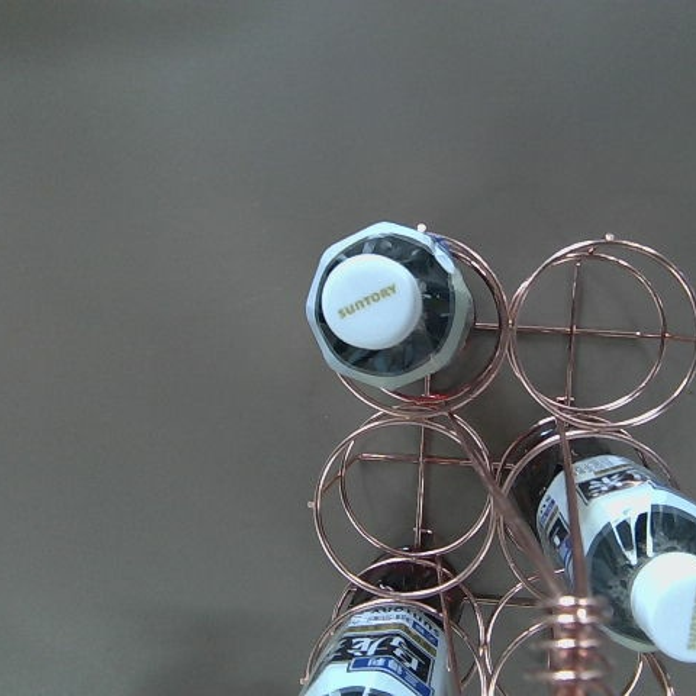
the bottle near (390, 303) distance from viewpoint = 22.2 centimetres.
the bottle near (390, 303) physical width = 6.2 centimetres.
